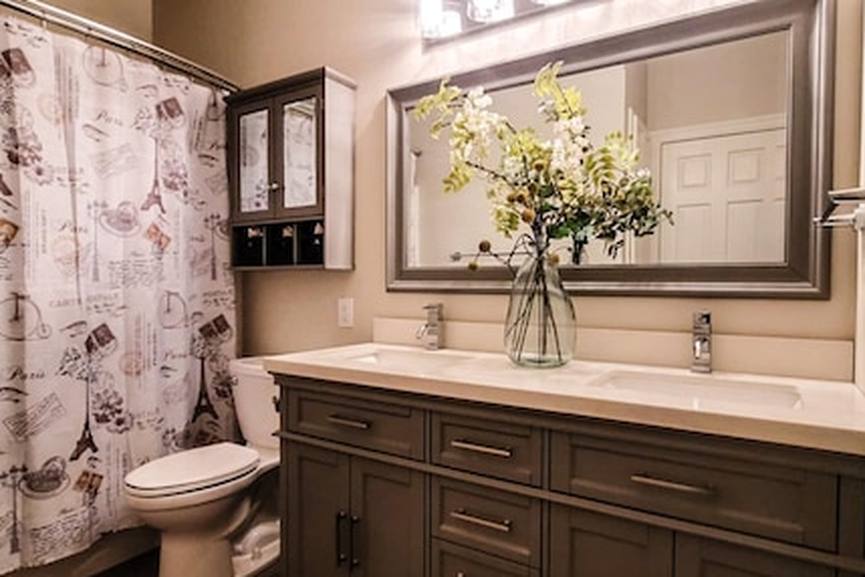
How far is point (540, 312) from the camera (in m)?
1.55
